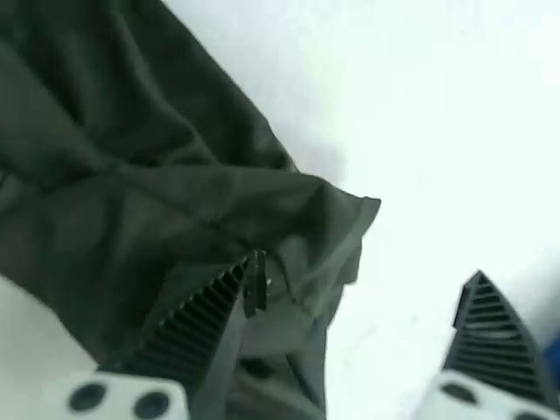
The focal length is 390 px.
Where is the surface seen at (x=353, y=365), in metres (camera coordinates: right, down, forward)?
(0.035, 0.084, 0.213)

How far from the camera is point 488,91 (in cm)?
21.5

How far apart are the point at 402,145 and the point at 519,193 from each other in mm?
70

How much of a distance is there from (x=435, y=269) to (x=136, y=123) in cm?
17.2

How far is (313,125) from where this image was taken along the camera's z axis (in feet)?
0.69

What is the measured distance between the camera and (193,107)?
197 mm

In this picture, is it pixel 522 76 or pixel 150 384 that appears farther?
pixel 522 76

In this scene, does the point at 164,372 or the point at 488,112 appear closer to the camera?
the point at 164,372

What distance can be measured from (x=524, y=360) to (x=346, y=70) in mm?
166

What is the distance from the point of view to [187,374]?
8.3 centimetres

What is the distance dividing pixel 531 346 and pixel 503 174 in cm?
15.2

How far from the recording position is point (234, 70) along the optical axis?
0.673ft

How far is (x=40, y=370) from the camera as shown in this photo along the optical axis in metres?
0.20

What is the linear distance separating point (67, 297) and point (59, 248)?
0.02 metres

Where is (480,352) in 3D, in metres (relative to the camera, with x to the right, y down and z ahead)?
(0.042, 0.031, 0.087)

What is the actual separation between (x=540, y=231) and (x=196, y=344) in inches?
8.05

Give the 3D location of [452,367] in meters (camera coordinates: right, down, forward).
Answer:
(0.034, 0.033, 0.083)

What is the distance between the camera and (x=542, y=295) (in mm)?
218

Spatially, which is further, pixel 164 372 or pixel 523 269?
pixel 523 269

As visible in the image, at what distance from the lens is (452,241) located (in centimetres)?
21.5

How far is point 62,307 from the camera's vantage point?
19.4 cm
